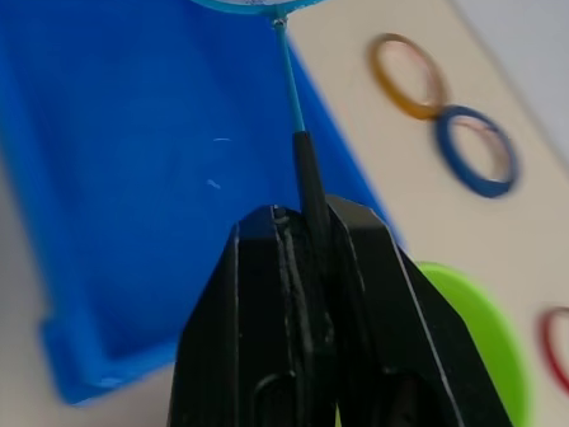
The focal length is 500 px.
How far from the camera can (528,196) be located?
1.632ft

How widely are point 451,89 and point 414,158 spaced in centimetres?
12.6

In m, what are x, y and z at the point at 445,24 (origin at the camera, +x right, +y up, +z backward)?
(0.184, 0.216, -0.567)

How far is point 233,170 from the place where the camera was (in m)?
0.311

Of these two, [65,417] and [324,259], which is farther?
[65,417]

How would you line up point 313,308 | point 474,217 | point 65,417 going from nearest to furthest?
point 313,308 < point 65,417 < point 474,217

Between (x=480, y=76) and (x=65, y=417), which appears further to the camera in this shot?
(x=480, y=76)

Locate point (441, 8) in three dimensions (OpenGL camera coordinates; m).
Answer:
(0.184, 0.241, -0.581)

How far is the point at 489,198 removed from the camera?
461 millimetres

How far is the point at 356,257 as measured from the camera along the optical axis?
68 millimetres

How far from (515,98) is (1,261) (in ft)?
1.791

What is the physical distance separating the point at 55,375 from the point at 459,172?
364mm

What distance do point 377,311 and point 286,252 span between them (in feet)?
0.055

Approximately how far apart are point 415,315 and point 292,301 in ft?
0.051

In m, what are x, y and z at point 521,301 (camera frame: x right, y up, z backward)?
(0.197, -0.073, -0.421)

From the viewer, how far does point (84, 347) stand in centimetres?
18.9

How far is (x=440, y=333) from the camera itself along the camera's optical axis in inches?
2.45

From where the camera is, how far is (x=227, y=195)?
0.301 meters

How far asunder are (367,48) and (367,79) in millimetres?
40

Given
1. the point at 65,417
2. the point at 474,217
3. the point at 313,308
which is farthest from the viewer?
the point at 474,217

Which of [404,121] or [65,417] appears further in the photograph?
[404,121]

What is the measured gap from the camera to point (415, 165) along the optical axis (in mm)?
429

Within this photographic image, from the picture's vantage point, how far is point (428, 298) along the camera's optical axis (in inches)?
2.59
